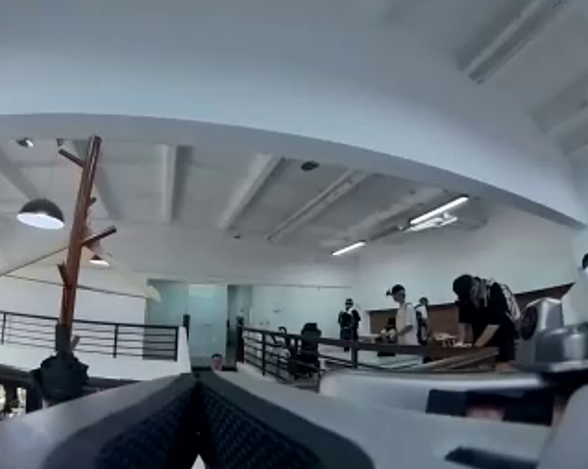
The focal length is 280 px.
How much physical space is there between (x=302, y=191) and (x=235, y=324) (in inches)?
127.88

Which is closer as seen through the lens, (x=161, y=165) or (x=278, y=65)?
(x=278, y=65)

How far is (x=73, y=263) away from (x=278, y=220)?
6.07 m

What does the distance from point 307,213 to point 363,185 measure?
1.28 meters

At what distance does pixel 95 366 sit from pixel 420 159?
665.4 cm

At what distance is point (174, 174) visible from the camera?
15.259 ft

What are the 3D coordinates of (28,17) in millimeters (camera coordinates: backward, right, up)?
(-1031, -1637, 1570)

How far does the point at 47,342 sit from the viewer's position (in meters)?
4.25

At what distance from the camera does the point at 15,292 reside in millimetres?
4017

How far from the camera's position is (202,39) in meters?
1.47

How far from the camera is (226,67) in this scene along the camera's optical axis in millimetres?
1470

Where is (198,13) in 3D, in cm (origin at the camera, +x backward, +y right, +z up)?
(-152.9, -52.4, 150.9)

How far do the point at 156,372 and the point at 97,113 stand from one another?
18.203 feet

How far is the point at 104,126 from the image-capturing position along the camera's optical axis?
1158 mm

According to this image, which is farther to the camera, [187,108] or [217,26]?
[217,26]

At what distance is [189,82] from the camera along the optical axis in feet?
4.40

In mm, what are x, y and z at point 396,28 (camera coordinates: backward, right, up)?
(-2424, 1100, 1906)

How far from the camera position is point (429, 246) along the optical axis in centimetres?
671.3

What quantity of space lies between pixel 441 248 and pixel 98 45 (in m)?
7.10

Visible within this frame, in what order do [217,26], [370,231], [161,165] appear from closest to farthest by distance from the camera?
[217,26] < [161,165] < [370,231]

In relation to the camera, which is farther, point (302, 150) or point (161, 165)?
point (161, 165)

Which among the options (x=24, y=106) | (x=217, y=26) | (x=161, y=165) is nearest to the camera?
(x=24, y=106)

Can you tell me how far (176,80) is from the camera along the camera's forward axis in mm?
1312
